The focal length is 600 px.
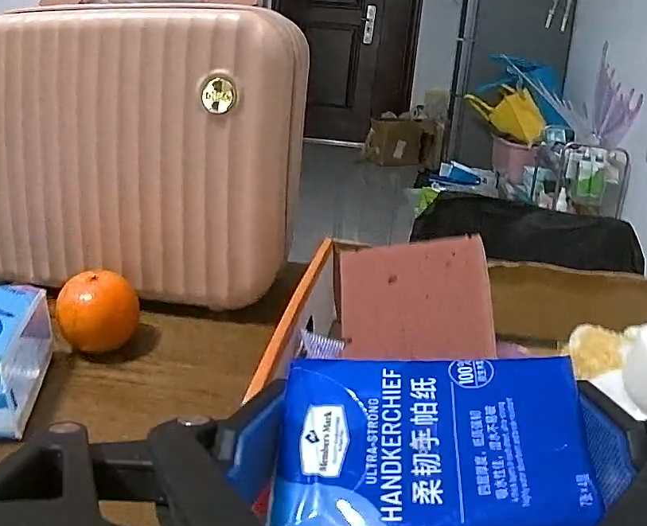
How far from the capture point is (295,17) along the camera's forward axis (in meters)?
4.47

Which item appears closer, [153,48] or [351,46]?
[153,48]

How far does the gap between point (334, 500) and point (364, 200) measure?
3407mm

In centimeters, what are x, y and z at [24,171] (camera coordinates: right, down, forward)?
(-24.7, -7.1, 43.9)

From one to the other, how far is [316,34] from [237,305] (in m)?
4.43

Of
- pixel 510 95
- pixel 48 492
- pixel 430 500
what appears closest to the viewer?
pixel 48 492

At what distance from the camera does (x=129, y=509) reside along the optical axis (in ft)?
0.91

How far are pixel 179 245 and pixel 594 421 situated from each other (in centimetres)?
37.8

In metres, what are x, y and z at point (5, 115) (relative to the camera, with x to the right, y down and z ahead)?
(-0.263, -0.114, 0.423)

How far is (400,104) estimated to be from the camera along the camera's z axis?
4.66 meters

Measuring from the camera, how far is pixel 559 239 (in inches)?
46.08

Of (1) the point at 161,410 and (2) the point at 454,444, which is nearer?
(2) the point at 454,444

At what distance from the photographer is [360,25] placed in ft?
14.57

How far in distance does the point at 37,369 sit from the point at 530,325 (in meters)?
0.37

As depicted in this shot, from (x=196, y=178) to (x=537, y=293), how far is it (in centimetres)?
27.5

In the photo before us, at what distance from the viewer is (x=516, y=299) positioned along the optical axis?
1.481 ft

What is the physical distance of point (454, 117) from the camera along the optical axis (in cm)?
297.3

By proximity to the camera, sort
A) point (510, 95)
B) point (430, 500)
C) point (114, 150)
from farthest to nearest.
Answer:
point (510, 95)
point (114, 150)
point (430, 500)

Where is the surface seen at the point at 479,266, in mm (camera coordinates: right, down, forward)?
(72, 2, 271)

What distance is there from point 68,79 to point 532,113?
2.36m

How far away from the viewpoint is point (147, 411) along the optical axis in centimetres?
36.0

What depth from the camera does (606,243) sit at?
1.13 m

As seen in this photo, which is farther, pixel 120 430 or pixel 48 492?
pixel 120 430
